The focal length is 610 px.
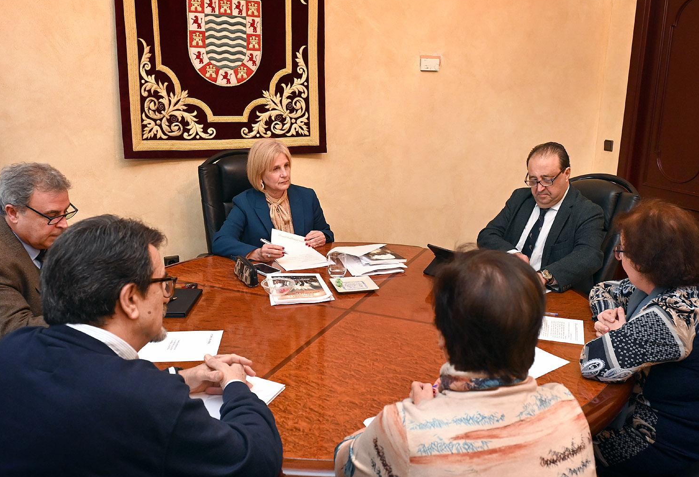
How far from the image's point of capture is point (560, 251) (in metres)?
2.62

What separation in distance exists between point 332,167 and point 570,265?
1.92 m

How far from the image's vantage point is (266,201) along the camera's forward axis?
2.92 meters

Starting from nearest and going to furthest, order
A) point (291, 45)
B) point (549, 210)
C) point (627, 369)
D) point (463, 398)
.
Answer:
1. point (463, 398)
2. point (627, 369)
3. point (549, 210)
4. point (291, 45)

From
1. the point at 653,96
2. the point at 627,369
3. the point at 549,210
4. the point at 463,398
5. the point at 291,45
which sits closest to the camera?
the point at 463,398

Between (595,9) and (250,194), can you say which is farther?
(595,9)

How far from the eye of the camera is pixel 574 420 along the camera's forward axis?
3.44 ft

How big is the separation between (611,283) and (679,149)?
8.25ft

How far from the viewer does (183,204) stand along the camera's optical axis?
3.56 metres

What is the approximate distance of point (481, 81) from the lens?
4.24 metres

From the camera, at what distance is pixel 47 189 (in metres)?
1.86

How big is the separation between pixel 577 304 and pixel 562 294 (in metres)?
0.13

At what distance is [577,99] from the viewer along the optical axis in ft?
14.9

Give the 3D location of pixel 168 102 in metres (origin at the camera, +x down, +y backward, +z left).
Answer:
(-0.75, -3.34, 1.00)

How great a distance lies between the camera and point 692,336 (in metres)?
1.49

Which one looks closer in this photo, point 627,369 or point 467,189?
point 627,369

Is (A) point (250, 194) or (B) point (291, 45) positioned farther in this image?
(B) point (291, 45)

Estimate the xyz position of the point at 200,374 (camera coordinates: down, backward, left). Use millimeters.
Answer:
(324, -1449, 355)

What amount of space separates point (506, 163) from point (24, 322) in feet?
11.6

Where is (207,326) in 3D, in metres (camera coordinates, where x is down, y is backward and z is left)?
(0.27, -1.91, 0.45)

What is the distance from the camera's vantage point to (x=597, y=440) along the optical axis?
5.57ft

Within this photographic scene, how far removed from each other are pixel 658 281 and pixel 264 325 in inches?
45.0

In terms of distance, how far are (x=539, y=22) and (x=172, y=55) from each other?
8.43 ft
